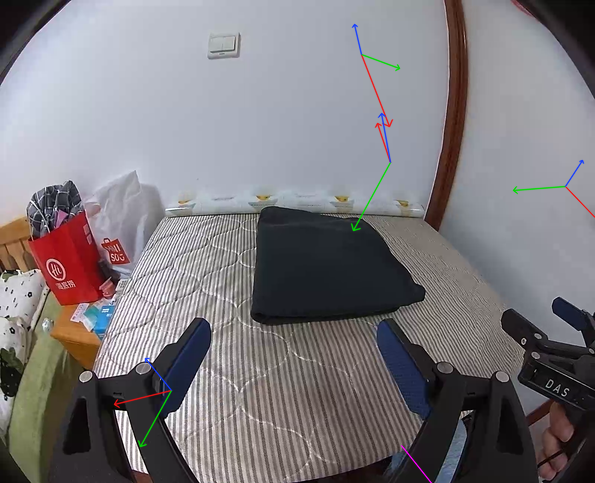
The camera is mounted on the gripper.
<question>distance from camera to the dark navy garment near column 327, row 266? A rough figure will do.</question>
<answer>373 millimeters.</answer>
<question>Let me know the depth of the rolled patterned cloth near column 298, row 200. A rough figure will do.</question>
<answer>667 millimeters.</answer>
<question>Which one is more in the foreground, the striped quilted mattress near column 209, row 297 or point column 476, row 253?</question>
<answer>The striped quilted mattress near column 209, row 297.</answer>
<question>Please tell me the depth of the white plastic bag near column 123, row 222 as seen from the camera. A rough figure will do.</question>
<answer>515 millimeters.</answer>
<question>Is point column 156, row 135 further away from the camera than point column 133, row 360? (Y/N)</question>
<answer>Y.</answer>
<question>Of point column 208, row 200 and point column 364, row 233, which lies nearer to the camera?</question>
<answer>Point column 364, row 233.</answer>
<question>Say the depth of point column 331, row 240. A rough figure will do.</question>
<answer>430 millimeters.</answer>
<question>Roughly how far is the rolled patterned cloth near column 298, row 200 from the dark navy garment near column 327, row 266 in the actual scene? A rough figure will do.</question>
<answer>349 millimeters.</answer>
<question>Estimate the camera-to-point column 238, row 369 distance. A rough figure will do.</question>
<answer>277 millimeters.</answer>
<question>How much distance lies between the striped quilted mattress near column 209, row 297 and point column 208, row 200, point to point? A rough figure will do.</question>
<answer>361 millimeters.</answer>
